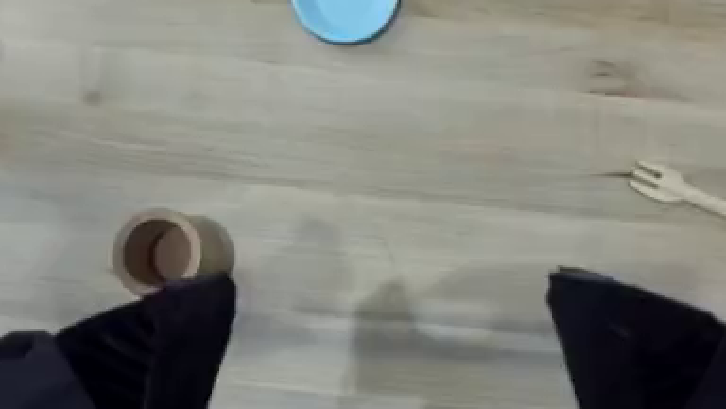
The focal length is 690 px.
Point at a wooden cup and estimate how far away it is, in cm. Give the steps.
Position in the image: (174, 247)
Edge pixels: (112, 261), (223, 231)
Apparent span = √((223 − 112)² + (261 − 231)²) = 115 px
True span ≈ 7.5 cm
Distance = focal length × true span ÷ apparent span = 690 × 7.5 ÷ 115 = 45.0 cm
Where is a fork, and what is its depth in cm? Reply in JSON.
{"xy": [656, 180], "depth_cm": 50.0}
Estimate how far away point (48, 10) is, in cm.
51.7
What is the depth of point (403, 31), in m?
0.513
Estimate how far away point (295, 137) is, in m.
0.508
